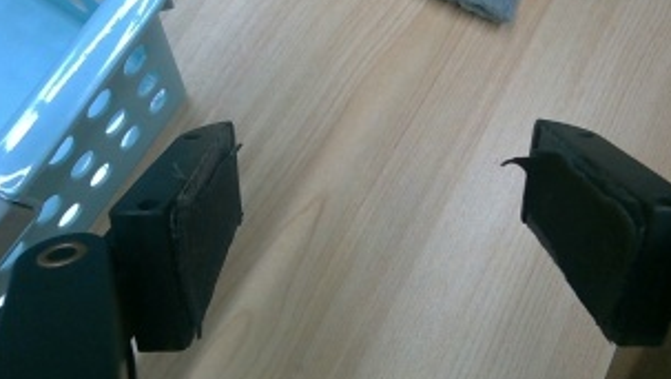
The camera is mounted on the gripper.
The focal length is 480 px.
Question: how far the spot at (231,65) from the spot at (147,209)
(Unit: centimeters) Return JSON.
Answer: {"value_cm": 12.7}

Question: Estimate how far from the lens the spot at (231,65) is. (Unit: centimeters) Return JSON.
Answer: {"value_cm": 19.0}

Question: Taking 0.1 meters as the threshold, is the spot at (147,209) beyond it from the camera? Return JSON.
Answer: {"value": false}

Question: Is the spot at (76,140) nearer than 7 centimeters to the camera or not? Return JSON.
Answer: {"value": false}

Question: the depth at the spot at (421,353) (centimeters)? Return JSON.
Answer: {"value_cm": 17.5}

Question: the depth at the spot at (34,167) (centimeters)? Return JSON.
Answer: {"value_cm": 9.5}

